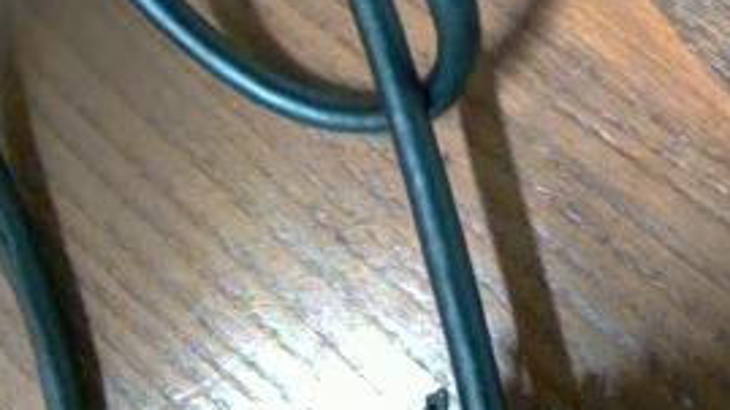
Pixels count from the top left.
How far do you reckon point (x=682, y=71) is from point (x=622, y=150) in millimeters? Tell me briefly.
Answer: They're about 11 millimeters apart.
Estimate the distance from the camera to point (x=525, y=139). Report lengths in millimeters. Tell me briefly.
Answer: Depth: 100 millimeters.
Where along the depth axis is point (x=58, y=267), counting from the camera in millimeters? Tell me briefly.
Answer: Depth: 114 millimeters.
